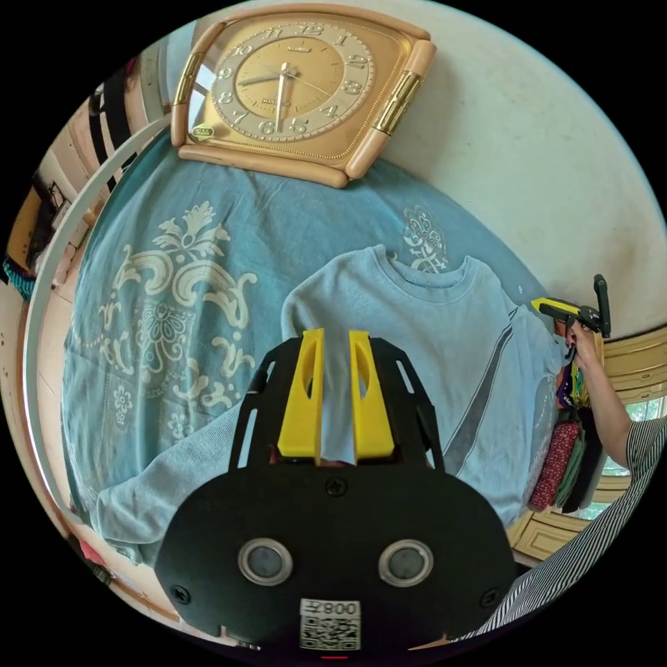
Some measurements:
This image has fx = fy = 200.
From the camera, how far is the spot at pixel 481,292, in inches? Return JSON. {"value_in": 15.9}
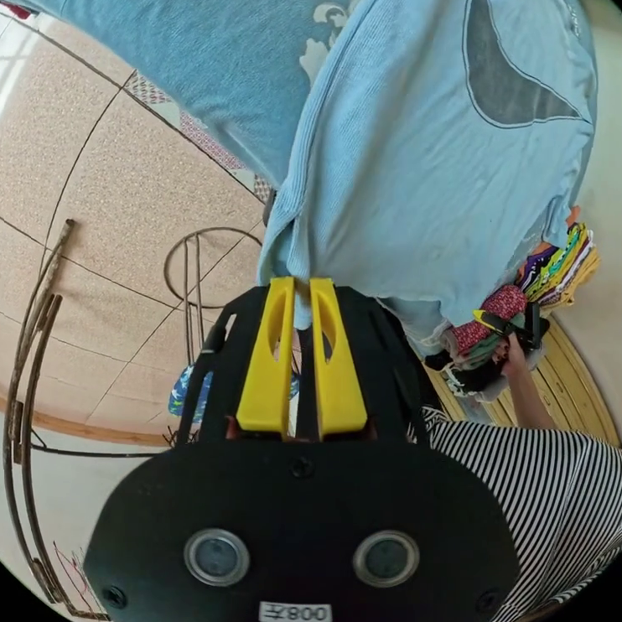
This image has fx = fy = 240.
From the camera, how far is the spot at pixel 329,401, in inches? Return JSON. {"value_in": 2.8}
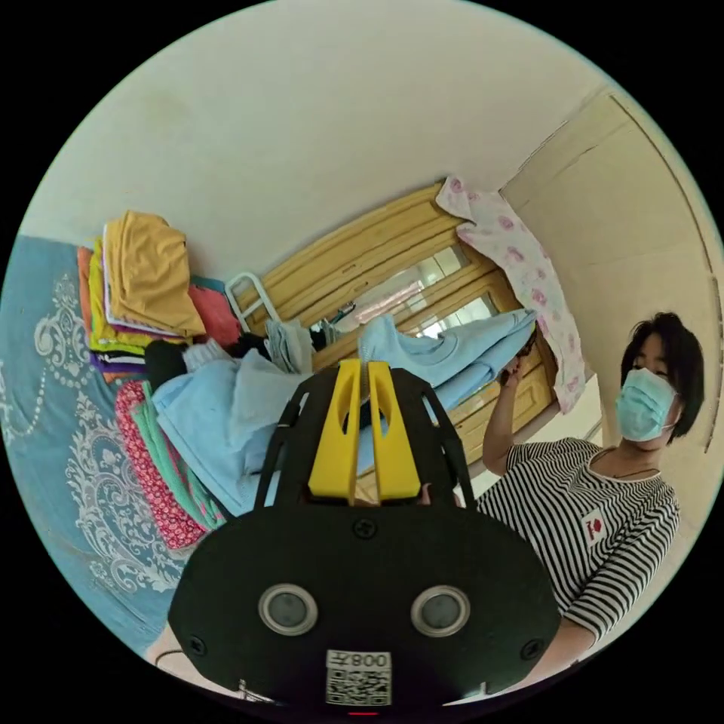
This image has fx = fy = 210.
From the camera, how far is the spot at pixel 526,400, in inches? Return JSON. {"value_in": 62.4}
